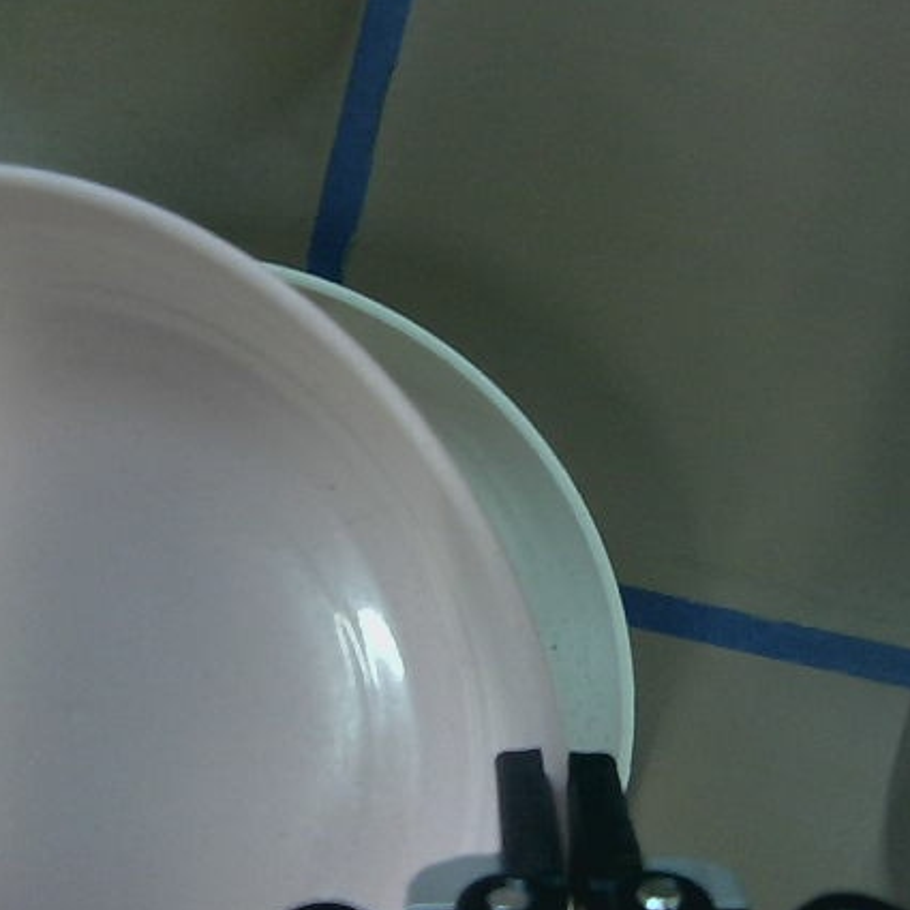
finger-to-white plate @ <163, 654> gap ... 0.09 metres
